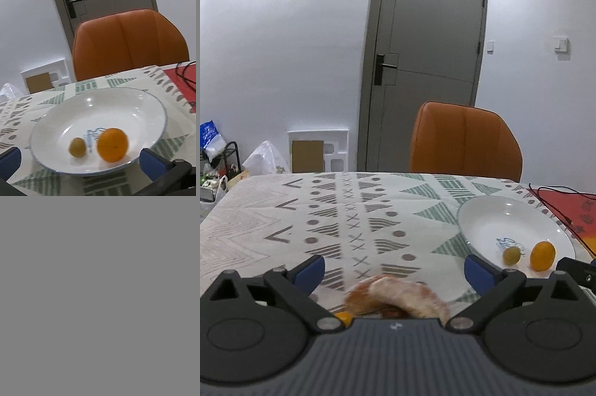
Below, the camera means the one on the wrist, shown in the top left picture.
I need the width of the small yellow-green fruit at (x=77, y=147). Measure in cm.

2.4

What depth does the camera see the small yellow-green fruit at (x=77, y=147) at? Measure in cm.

24.9

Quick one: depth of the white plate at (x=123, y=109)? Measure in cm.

31.7

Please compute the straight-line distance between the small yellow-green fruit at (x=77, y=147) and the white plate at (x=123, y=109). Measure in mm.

115

